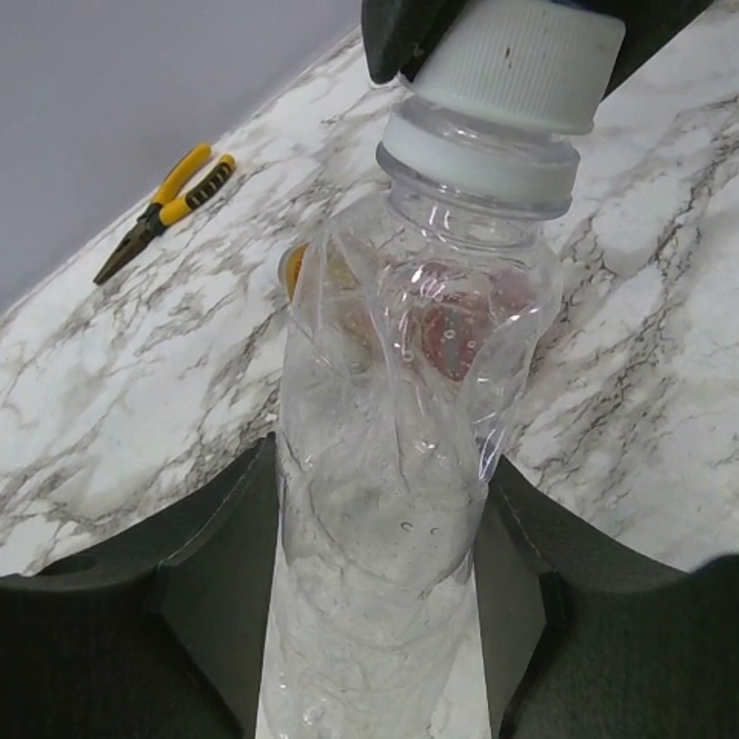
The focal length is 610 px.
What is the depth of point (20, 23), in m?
0.46
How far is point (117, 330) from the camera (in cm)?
49.6
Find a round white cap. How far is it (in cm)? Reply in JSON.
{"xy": [525, 65], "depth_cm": 7.7}
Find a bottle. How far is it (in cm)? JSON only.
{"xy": [425, 300], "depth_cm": 10.0}
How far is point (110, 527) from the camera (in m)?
0.40
